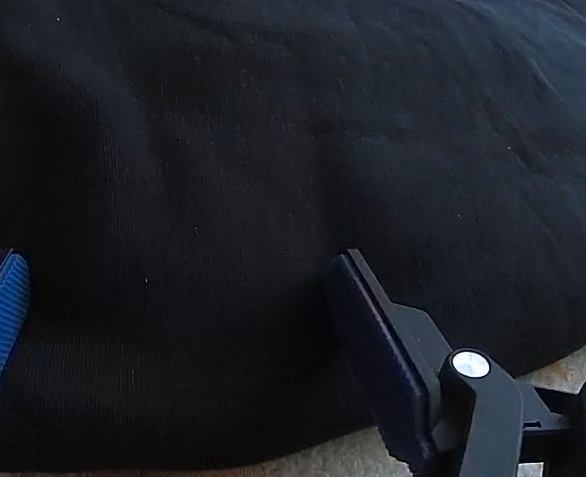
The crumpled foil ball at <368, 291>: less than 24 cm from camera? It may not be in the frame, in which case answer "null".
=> null
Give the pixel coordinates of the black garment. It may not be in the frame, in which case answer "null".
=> <260, 119>
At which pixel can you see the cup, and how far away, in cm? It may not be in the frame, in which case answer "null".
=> null
